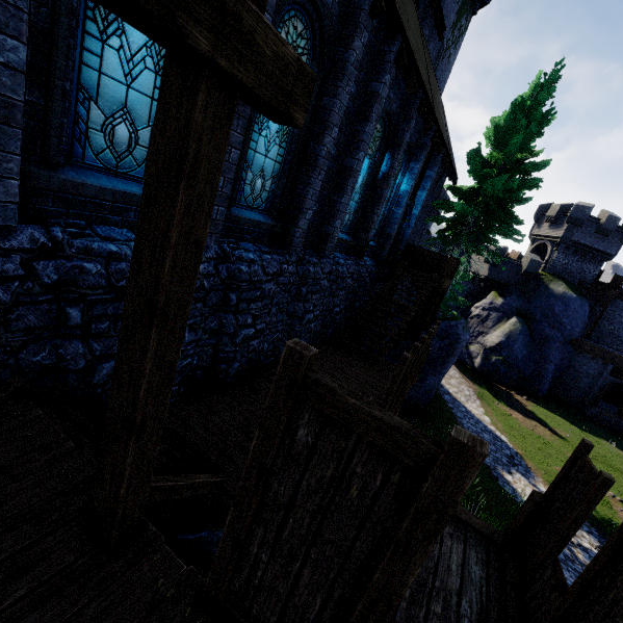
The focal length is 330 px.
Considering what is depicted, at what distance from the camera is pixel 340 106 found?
301 inches

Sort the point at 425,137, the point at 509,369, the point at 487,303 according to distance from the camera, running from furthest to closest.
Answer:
the point at 487,303, the point at 509,369, the point at 425,137

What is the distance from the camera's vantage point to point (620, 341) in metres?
34.6

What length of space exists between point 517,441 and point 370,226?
17733 millimetres

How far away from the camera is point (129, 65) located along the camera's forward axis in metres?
4.28

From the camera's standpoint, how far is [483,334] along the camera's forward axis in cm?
3289

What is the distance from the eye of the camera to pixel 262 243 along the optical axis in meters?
8.02

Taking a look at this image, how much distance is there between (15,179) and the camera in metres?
3.39

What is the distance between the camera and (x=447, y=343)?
59.1 ft

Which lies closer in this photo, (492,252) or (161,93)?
(161,93)

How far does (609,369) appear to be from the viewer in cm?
2959

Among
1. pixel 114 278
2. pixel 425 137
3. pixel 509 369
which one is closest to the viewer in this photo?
pixel 114 278

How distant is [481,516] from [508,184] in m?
15.2

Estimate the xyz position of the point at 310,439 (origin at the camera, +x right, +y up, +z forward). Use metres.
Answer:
(-0.01, -0.74, 1.92)

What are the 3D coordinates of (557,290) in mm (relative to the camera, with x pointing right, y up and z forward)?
(23517, 1985, 31889)

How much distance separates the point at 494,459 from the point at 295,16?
20.6 m

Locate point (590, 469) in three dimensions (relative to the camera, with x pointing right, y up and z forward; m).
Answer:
(3.78, -2.15, 4.50)

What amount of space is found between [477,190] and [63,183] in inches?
796

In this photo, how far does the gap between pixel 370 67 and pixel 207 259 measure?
6956 millimetres

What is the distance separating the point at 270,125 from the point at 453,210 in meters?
15.3

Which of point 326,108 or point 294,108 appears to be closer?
point 294,108

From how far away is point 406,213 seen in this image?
17006 millimetres

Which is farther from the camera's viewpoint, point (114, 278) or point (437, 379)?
point (437, 379)
